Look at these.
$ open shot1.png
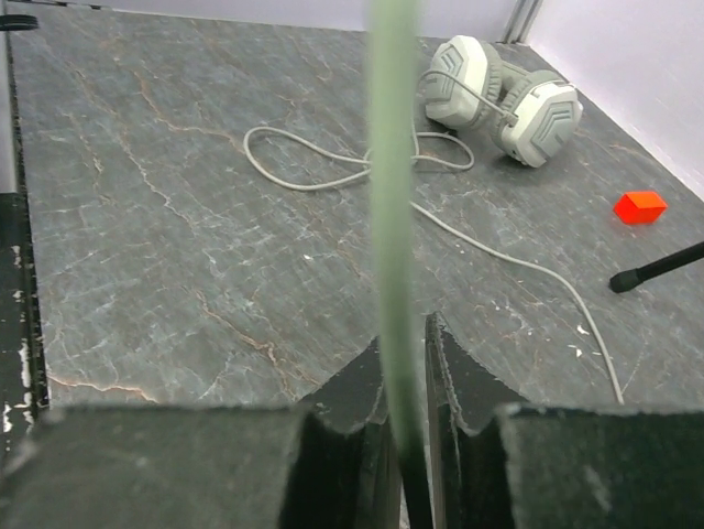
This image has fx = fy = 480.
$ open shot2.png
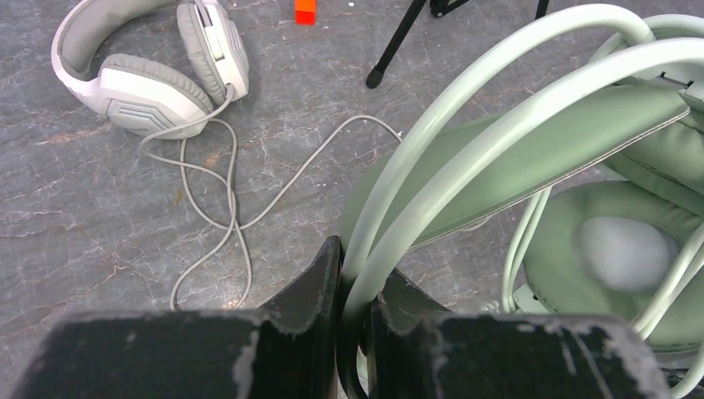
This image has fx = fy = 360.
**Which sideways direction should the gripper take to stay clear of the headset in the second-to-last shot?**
left

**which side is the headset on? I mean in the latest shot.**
left

